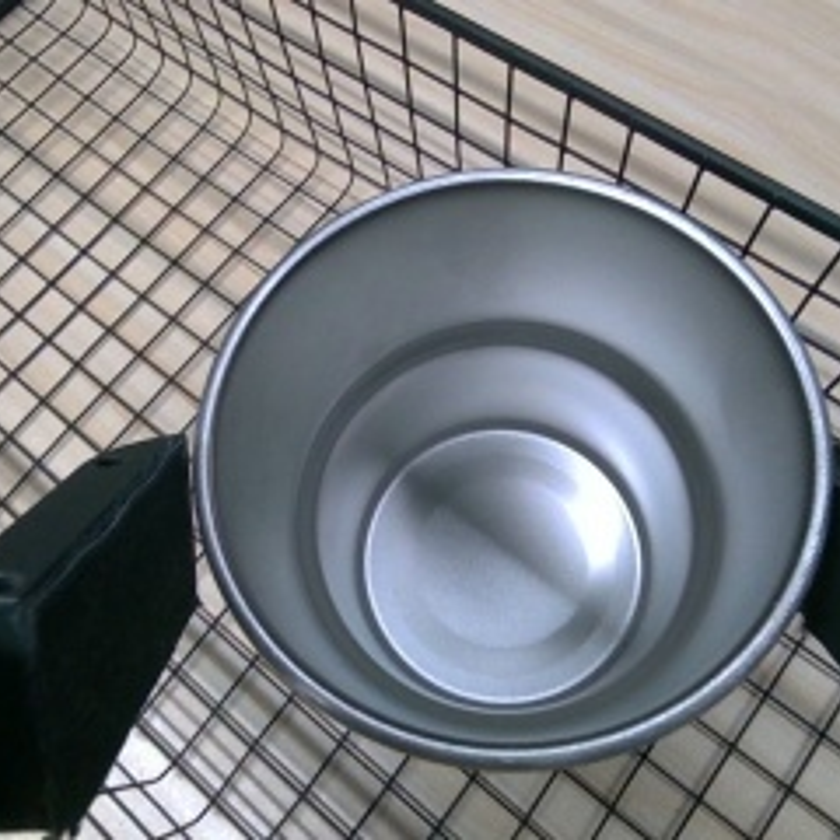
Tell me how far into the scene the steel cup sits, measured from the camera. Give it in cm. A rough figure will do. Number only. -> 12
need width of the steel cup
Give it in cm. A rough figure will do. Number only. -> 7
